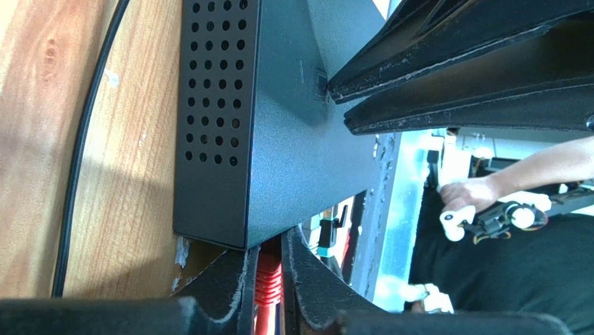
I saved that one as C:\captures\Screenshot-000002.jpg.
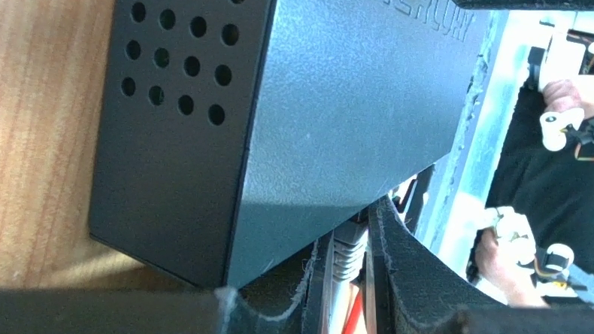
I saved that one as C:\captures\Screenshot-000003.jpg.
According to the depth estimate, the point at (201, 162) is 6.6 centimetres from the camera.
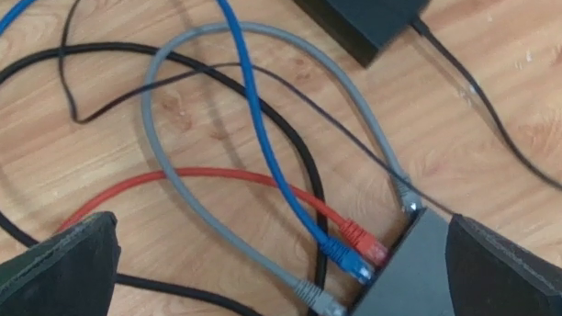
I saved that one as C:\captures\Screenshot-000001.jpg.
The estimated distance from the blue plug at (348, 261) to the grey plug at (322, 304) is 3.0 centimetres.
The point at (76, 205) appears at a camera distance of 38.0 centimetres.
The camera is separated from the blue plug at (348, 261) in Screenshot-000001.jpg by 36.0 centimetres.
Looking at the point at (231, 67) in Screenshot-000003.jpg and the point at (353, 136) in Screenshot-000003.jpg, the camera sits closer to the point at (231, 67) in Screenshot-000003.jpg.
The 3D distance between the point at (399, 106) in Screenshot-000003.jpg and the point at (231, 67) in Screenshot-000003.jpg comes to 6.2 centimetres.
